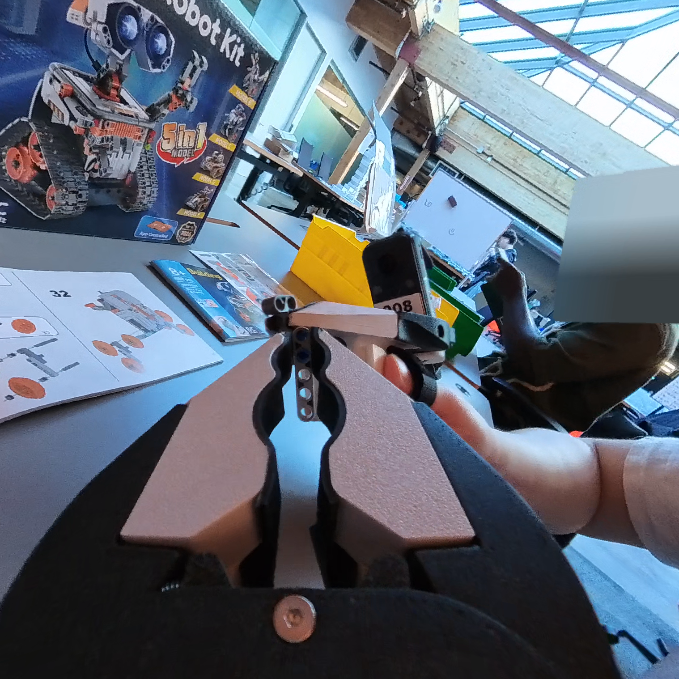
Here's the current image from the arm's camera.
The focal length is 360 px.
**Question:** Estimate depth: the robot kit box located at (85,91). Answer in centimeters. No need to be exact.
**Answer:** about 26 cm

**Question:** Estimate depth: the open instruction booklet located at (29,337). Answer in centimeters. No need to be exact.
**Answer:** about 19 cm

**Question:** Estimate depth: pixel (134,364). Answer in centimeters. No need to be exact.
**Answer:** about 23 cm

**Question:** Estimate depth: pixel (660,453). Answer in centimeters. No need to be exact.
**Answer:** about 35 cm

